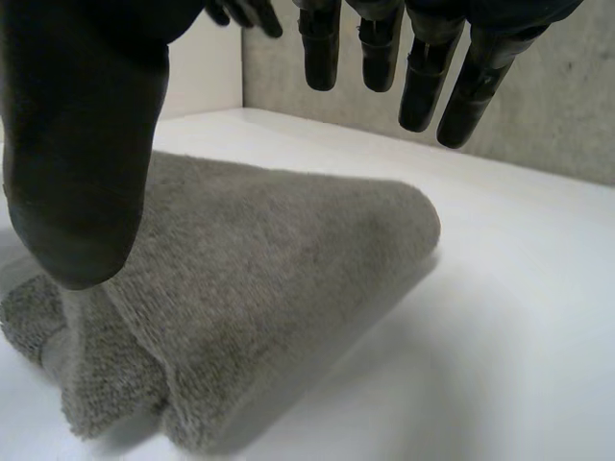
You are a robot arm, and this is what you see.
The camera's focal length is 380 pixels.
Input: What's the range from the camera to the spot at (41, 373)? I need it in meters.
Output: About 0.213 meters.
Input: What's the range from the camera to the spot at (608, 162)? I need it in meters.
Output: About 0.533 meters.
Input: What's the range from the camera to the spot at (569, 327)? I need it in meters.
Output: About 0.260 meters.
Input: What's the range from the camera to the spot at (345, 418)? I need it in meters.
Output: About 0.193 meters.
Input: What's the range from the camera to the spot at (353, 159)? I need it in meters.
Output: About 0.595 meters.
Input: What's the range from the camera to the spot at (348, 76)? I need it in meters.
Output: About 0.752 meters.
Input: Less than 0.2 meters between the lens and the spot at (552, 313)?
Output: no
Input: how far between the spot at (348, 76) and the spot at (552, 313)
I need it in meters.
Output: Approximately 0.608 meters.
